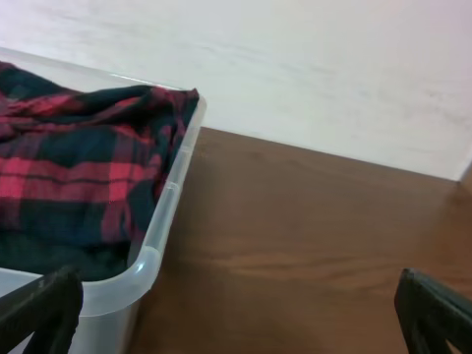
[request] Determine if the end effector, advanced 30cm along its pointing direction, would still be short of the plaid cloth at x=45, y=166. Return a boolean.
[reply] False
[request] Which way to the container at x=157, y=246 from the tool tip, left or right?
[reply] Left
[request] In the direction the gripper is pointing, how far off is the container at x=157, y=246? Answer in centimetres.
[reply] 5.3cm
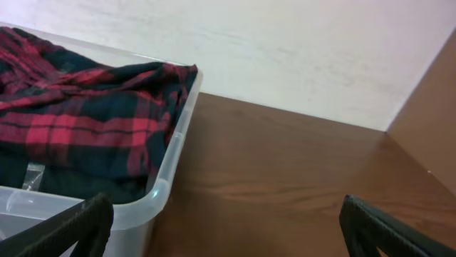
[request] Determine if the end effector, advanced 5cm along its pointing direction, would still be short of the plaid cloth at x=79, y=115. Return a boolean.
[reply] True
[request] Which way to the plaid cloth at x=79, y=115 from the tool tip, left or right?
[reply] Left
